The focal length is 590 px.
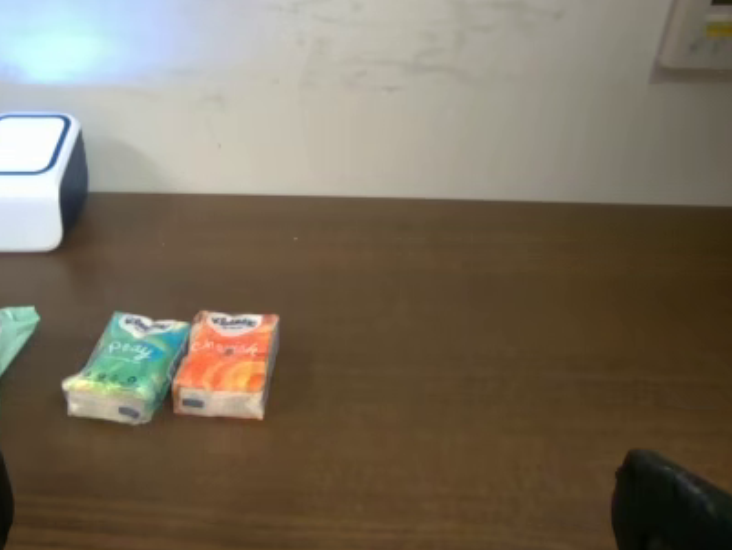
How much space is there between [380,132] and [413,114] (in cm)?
3.7

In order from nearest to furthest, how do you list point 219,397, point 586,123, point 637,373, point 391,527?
1. point 391,527
2. point 219,397
3. point 637,373
4. point 586,123

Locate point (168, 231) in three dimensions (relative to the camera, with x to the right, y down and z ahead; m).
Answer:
(-0.186, -0.041, 0.541)

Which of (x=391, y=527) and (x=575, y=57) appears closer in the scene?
(x=391, y=527)

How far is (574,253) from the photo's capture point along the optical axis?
0.559m

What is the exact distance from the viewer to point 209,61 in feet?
1.827

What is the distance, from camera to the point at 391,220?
0.592 metres

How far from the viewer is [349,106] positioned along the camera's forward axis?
0.592 metres

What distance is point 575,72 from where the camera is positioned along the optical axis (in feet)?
1.940

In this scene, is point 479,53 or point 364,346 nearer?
point 364,346

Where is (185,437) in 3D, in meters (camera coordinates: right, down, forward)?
(-0.102, 0.091, 0.325)

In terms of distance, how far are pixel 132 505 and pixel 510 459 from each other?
200 mm

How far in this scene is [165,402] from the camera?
1.136 feet

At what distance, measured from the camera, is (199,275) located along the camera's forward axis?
479 mm

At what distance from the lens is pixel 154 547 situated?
266mm

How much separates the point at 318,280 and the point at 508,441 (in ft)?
0.665

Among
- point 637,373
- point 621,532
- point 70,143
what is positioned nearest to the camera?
point 621,532

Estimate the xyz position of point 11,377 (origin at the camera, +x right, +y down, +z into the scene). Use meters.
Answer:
(-0.224, 0.065, 0.353)

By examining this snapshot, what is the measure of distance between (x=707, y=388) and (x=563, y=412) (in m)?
0.106

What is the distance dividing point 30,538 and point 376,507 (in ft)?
0.544

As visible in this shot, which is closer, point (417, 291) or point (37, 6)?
point (417, 291)

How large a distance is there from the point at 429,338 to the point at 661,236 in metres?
0.310

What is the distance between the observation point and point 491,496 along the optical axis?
31.1cm
